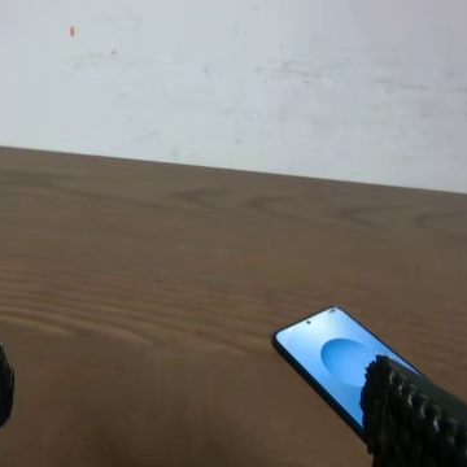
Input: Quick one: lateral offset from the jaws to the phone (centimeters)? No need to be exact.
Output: 11 centimeters right.
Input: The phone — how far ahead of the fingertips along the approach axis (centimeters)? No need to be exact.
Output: 18 centimeters.
